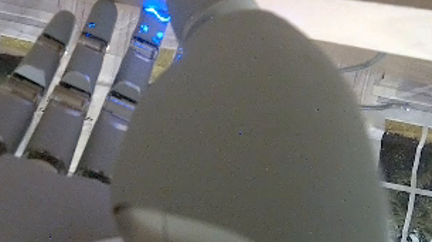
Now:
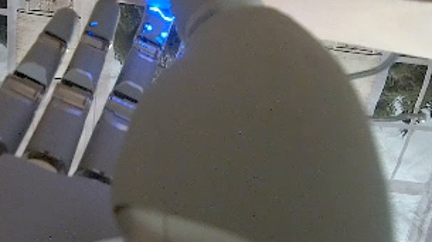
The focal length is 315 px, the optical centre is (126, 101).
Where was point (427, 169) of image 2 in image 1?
out of view
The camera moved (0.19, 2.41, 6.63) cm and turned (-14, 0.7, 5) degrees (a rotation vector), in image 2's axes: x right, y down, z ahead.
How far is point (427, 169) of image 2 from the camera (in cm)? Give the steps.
Same point in image 1: out of view, so can't triangulate
Estimated depth ≈ 67.1 cm
